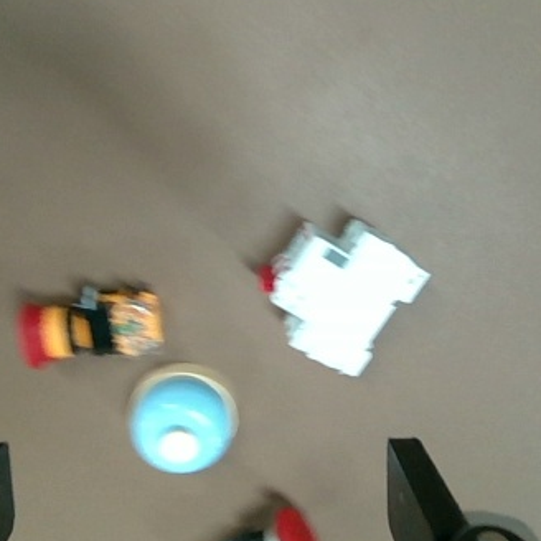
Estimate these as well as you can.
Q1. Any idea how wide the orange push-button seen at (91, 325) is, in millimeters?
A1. That'd be about 40 mm.

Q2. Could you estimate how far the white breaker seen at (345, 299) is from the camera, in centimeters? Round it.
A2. Roughly 35 cm from the viewpoint.

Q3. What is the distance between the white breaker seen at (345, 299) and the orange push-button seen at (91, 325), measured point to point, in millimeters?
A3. ~142 mm

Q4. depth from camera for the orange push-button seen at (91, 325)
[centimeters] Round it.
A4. Depth: 36 cm.

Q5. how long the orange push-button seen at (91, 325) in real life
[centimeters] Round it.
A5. Around 8 cm, longest side.

